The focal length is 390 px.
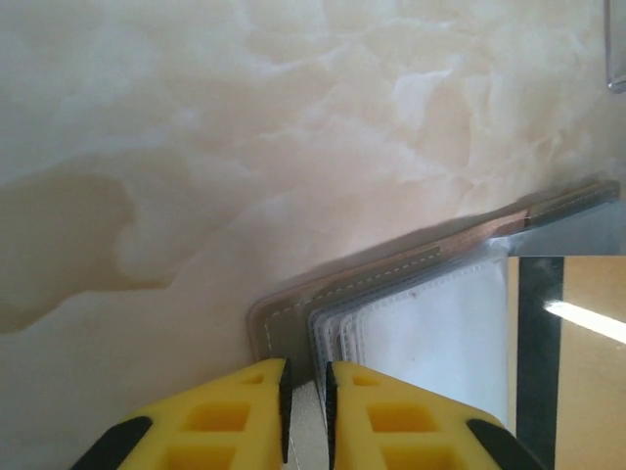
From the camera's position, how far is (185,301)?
85 mm

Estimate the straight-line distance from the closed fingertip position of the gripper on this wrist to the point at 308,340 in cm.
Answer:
1.1

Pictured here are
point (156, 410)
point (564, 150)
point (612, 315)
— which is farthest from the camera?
point (564, 150)

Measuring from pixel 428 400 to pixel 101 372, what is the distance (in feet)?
0.215

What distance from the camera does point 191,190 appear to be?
81 millimetres

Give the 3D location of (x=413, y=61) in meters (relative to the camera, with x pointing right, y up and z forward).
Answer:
(0.029, 0.047, 0.102)

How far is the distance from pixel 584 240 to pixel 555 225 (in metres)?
0.019

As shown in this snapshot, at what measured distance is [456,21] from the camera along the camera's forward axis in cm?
10.7

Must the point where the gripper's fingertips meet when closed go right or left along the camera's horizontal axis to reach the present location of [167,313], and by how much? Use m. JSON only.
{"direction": "left", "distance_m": 0.031}

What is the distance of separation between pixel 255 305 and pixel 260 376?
0.058ft

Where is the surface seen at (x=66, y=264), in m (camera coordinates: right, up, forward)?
(-0.046, -0.005, 0.073)

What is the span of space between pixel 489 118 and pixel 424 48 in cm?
3.3

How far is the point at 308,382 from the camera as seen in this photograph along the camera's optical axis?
0.103 m

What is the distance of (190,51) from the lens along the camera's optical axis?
0.251 ft

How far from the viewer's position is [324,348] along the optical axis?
97 mm

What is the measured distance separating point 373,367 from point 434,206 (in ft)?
0.165

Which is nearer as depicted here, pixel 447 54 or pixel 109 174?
pixel 109 174

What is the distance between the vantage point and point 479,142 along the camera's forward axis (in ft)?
0.392

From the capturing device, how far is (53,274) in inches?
2.83

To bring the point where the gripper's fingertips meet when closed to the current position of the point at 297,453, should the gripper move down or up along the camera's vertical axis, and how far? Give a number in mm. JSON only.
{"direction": "down", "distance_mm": 26}

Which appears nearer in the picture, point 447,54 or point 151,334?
point 151,334

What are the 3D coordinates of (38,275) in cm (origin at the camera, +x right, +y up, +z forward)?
(-5.0, -0.7, 7.1)

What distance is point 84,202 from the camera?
7.2 centimetres

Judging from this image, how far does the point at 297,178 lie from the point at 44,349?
0.207 ft

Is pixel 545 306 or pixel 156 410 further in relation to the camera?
pixel 545 306

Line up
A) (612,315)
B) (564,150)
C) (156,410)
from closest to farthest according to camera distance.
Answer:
1. (156,410)
2. (612,315)
3. (564,150)

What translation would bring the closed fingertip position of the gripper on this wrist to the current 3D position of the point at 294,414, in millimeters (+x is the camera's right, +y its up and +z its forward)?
(-4, -13, 9)
